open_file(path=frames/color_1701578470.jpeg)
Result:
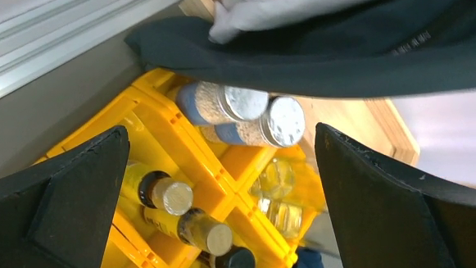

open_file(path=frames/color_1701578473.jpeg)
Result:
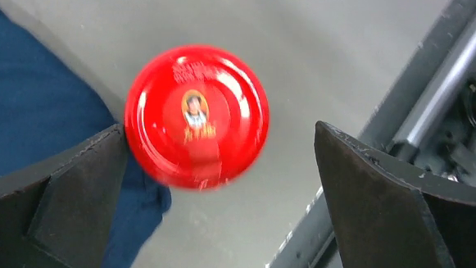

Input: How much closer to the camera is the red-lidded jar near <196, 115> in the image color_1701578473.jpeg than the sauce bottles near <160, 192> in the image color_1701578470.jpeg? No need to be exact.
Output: 13 cm
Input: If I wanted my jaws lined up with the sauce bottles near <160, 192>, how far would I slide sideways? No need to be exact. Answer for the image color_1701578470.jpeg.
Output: left: 5 cm
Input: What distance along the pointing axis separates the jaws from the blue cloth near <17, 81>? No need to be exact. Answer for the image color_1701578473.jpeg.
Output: about 7 cm
